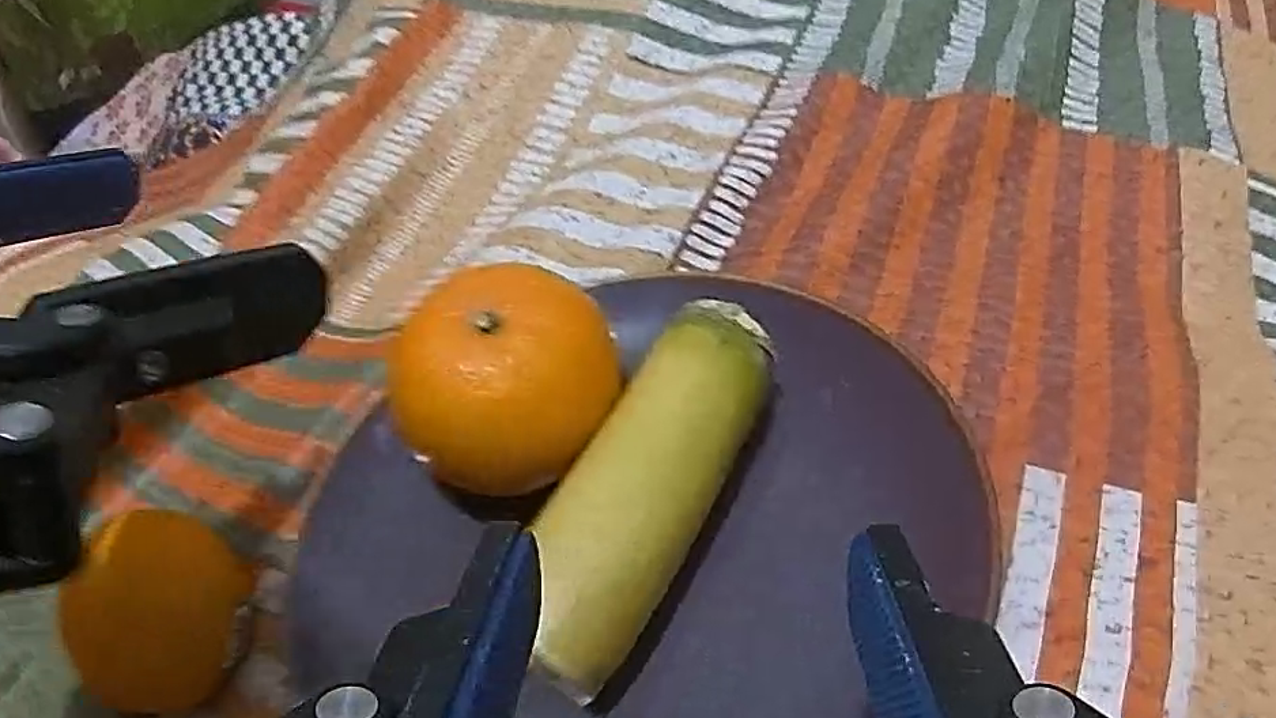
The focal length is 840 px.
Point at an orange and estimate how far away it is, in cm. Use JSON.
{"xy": [504, 373], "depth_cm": 21.5}
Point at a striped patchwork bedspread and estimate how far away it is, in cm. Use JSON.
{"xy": [1048, 109], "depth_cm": 33.4}
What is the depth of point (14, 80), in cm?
116.1
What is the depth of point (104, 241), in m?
0.353
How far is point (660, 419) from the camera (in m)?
0.220
